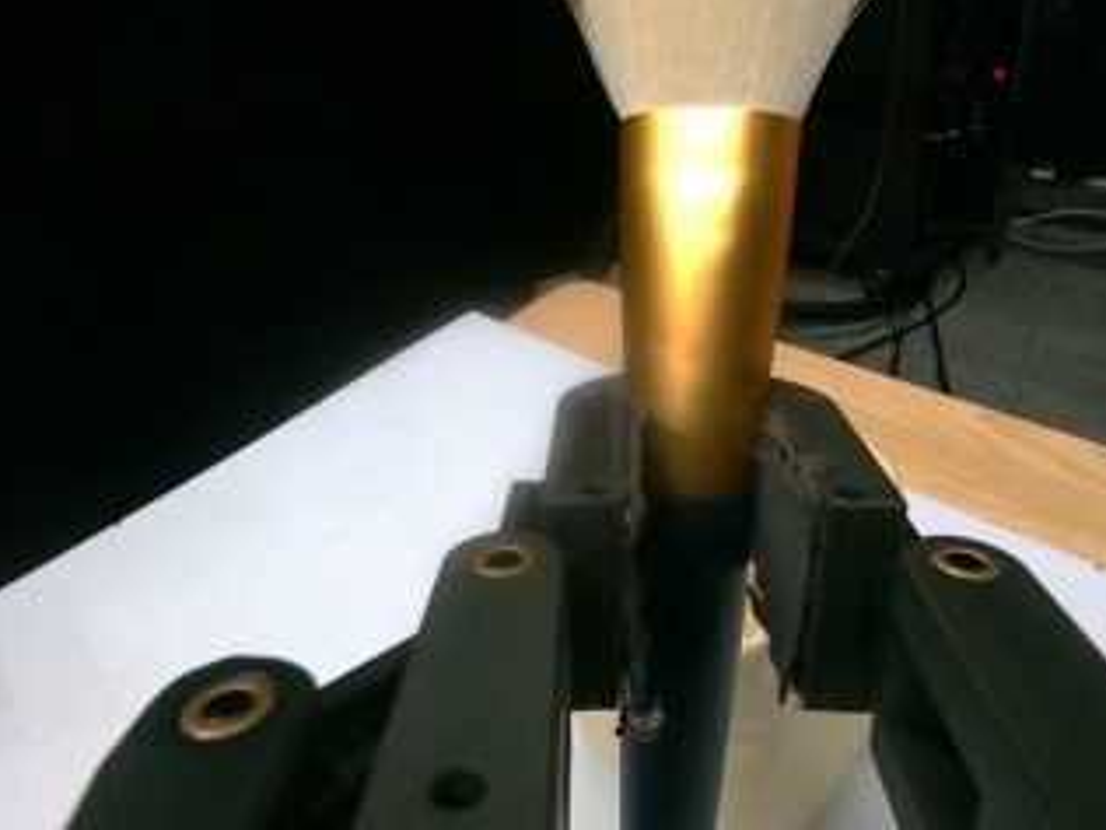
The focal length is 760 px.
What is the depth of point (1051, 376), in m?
1.358
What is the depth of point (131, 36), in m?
0.593
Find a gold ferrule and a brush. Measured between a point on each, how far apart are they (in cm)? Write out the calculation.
Gold ferrule: at (705, 155), depth ≈ 8.1 cm
Brush: at (712, 54), depth ≈ 7.8 cm
Gap across the image ≈ 0.9 cm
Depth gap = 8.1 − 7.8 = 0.3 cm
Straight-line distance = √(gap across the image² + depth gap²) = √(0.9² + 0.3²) = 0.9 cm
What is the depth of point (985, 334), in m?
1.489
